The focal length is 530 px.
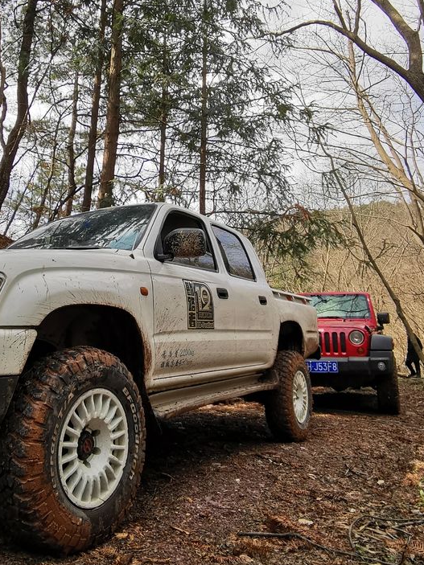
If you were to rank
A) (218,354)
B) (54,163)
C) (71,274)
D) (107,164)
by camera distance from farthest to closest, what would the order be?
(54,163), (107,164), (218,354), (71,274)

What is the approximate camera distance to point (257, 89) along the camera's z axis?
10888mm

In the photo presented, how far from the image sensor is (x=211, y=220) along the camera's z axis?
4.59 m

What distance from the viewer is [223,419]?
635 cm

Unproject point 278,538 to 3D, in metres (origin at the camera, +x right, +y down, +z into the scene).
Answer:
(0.31, 1.23, 2.80)

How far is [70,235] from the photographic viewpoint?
150 inches

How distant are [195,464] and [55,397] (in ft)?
6.60

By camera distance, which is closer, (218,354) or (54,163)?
(218,354)

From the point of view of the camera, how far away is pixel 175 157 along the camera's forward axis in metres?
10.9

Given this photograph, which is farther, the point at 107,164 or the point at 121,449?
the point at 107,164

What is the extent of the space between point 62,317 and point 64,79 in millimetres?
9416

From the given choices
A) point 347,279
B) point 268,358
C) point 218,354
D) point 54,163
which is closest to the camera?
point 218,354

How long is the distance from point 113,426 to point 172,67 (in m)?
8.98

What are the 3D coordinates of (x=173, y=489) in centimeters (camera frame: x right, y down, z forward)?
(-25, 127, 344)

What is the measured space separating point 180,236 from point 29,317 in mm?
1399

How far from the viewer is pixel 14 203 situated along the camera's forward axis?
1451 centimetres

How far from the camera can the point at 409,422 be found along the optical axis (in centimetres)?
698

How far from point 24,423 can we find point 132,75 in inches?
368

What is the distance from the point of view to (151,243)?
3.48m

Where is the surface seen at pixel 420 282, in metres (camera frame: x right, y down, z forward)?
(8.13, -0.09, 21.79)

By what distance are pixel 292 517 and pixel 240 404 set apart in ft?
15.1

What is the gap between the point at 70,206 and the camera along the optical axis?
11.3 meters

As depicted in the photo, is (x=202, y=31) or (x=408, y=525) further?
(x=202, y=31)
